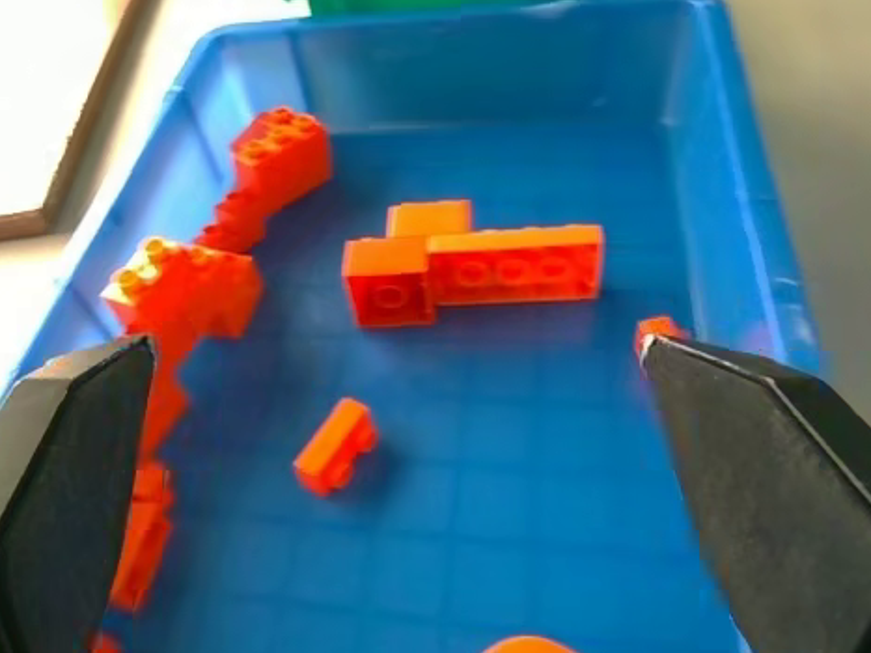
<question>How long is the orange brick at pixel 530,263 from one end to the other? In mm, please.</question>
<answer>57 mm</answer>
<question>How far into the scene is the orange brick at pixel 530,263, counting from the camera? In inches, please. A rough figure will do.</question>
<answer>10 in</answer>
